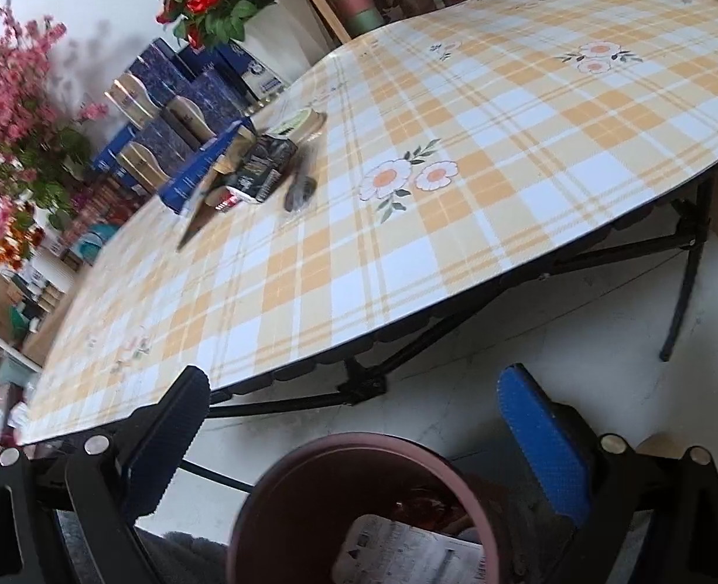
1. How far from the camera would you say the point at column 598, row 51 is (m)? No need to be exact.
0.19
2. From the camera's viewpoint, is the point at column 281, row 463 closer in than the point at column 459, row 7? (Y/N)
Y
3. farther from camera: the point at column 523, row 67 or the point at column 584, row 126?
point at column 523, row 67
